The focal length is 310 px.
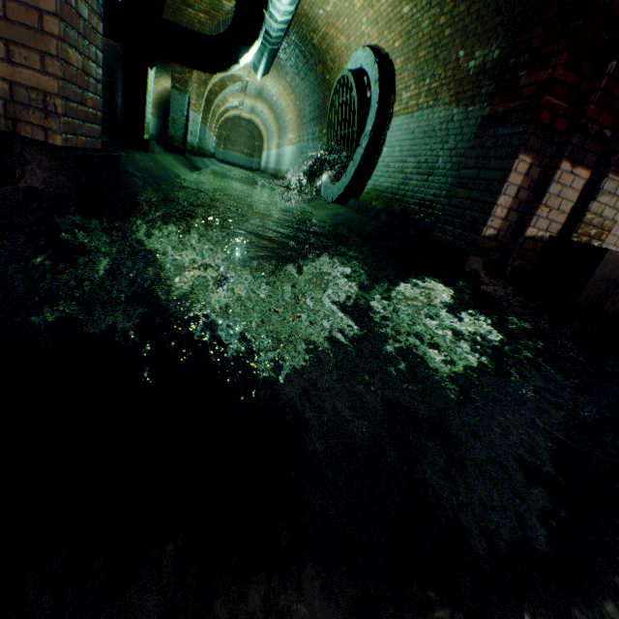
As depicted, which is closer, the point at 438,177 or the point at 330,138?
the point at 438,177

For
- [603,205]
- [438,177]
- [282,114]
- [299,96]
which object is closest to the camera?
[603,205]

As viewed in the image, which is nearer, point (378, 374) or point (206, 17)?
point (378, 374)

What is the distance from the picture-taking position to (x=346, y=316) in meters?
2.20

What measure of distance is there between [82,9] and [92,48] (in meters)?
0.22

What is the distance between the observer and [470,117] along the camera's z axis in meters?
4.10

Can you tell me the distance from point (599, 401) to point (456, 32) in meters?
5.34

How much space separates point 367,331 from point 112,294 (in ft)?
4.72

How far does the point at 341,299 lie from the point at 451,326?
2.74ft

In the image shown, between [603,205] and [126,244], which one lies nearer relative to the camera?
[126,244]

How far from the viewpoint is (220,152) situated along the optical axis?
105 ft

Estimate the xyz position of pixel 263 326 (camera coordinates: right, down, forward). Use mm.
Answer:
(-255, 94, 1721)

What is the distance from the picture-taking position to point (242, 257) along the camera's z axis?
113 inches

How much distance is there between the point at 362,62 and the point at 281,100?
11.5m

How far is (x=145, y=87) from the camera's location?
578cm

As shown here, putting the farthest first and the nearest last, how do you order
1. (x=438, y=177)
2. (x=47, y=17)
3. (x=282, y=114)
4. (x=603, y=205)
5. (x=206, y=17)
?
(x=282, y=114), (x=206, y=17), (x=438, y=177), (x=603, y=205), (x=47, y=17)

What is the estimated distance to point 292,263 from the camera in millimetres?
3156

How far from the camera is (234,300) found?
1939 mm

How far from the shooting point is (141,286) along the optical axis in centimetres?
147

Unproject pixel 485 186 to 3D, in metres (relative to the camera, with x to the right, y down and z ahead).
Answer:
(1.60, -1.13, 2.83)

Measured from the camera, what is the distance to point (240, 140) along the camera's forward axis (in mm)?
32500

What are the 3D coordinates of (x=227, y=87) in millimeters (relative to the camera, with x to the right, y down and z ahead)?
(-4600, -12495, 17422)

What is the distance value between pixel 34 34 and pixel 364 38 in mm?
7546
